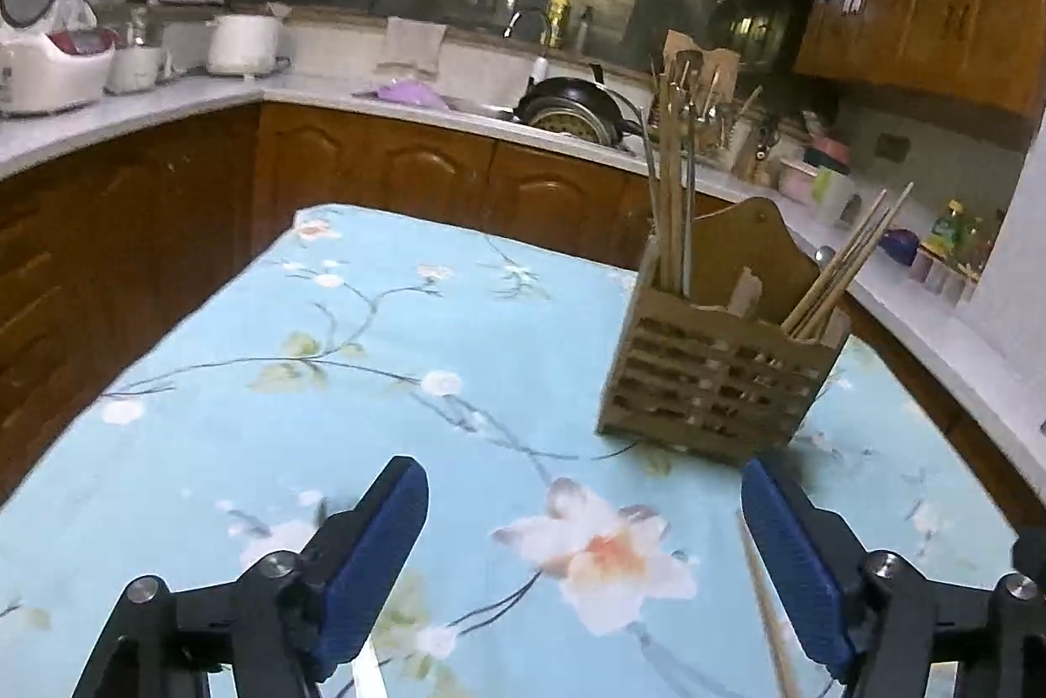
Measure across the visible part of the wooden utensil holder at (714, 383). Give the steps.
Actual span ≈ 18.7 cm
Opposite edges: (698, 452), (772, 203)
Apparent span = √((772 - 698)² + (452 - 203)²) = 260 px
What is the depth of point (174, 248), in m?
0.945
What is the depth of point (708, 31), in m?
1.724
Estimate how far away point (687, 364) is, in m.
0.334
